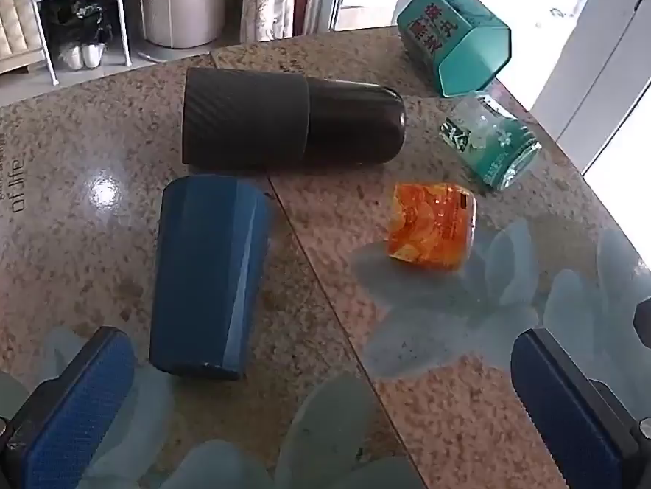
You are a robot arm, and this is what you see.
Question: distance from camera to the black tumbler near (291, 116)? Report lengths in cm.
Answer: 32.7 cm.

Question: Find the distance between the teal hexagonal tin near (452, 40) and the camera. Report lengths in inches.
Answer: 16.5 in.

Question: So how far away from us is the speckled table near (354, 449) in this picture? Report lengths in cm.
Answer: 25.7 cm.

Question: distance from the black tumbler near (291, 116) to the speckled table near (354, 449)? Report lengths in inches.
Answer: 9.3 in.

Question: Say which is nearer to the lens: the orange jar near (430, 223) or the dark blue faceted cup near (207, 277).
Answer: The dark blue faceted cup.

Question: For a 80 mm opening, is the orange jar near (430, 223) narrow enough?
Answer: Yes.

